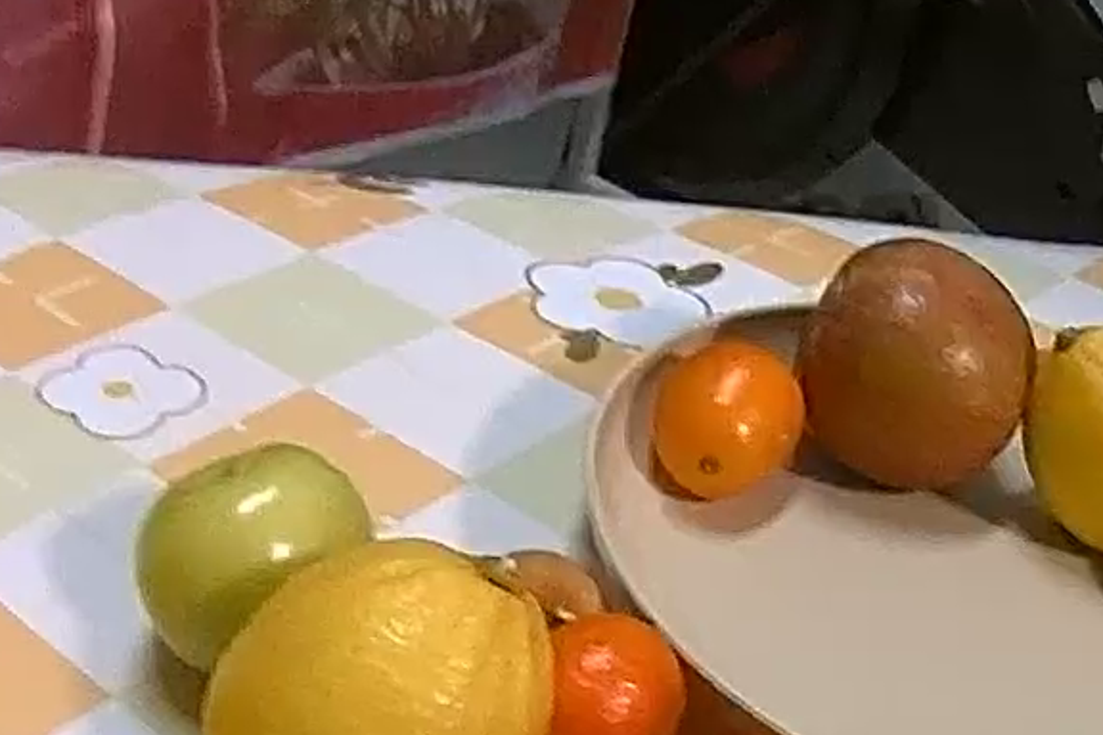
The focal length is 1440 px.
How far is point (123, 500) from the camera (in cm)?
29.2
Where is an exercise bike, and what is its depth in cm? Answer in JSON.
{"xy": [791, 39], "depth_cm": 125.2}
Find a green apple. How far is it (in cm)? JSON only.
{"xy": [238, 523], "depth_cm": 23.9}
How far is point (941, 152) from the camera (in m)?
1.269
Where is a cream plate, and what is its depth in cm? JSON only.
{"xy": [950, 653], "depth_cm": 30.9}
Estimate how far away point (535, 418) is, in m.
0.350
